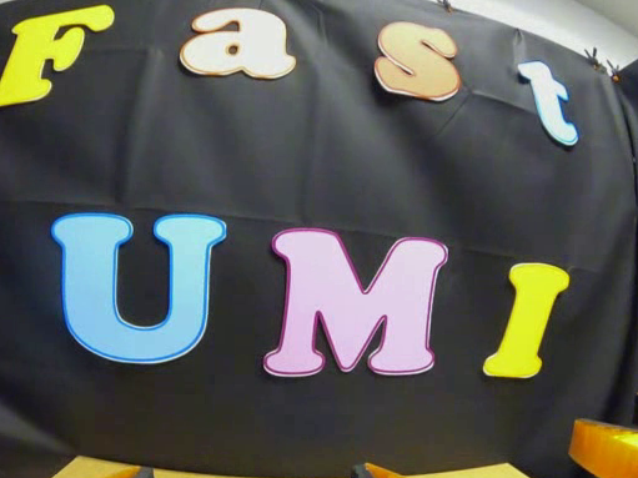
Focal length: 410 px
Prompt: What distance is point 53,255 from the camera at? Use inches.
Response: 25.1 in.

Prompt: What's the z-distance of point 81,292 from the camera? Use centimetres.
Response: 64.1 cm.

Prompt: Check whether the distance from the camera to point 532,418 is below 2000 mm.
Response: Yes.

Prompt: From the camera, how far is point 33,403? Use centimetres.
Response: 62.4 cm.

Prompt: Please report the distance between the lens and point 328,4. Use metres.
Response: 0.812 m.

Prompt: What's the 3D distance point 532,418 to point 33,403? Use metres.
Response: 1.199 m.

